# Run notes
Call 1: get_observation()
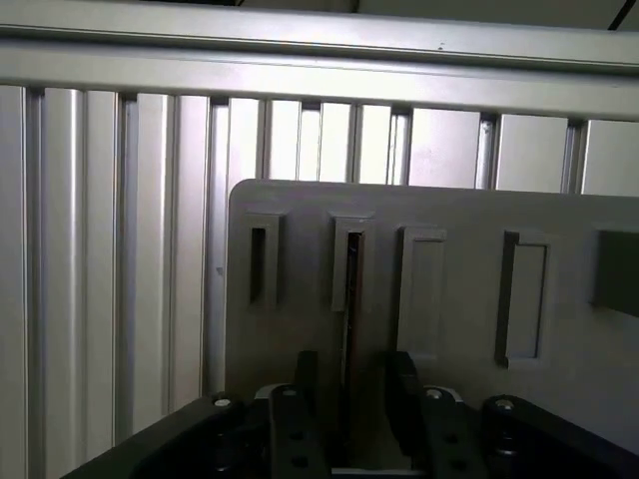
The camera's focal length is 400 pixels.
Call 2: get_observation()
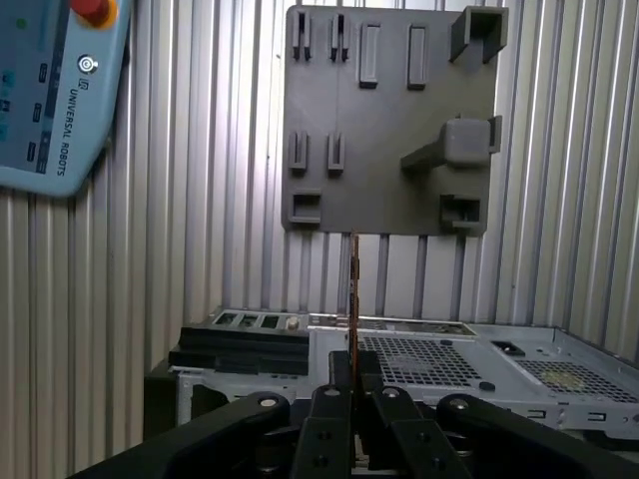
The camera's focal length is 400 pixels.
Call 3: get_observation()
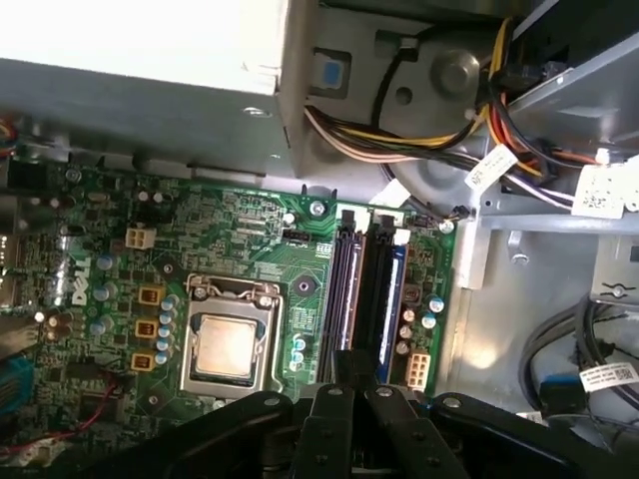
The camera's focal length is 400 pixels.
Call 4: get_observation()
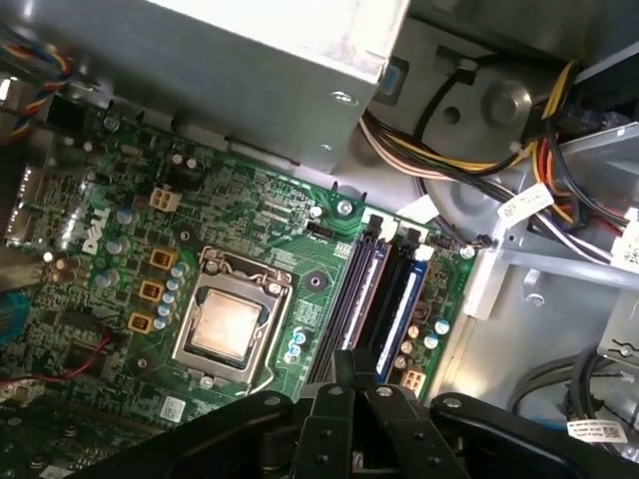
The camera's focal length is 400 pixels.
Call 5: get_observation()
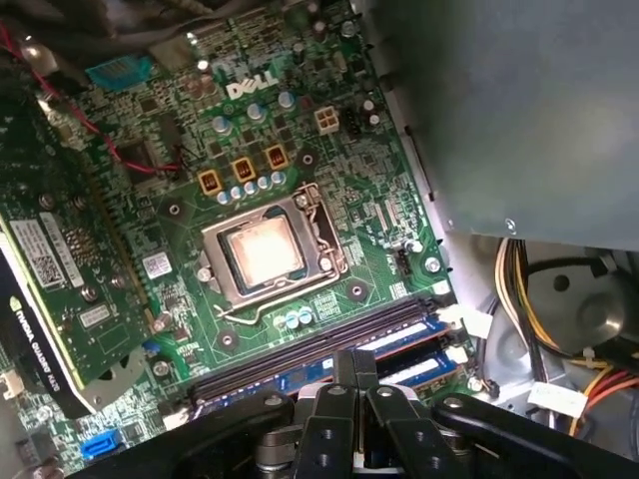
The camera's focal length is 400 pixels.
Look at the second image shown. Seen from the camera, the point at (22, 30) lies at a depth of 34.9 cm.
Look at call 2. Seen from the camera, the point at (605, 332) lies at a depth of 41.0 cm.
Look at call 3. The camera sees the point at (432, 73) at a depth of 22.4 cm.
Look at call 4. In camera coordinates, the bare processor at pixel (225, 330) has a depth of 21.3 cm.
